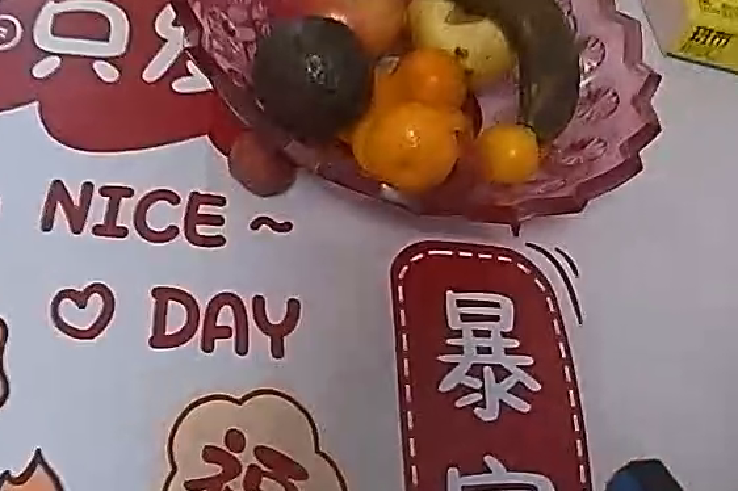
A gripper closing on the orange located at (407, 145) needs an opening of about 0.046 metres.
The z-distance from the camera to the orange located at (407, 145) is 0.347 metres.
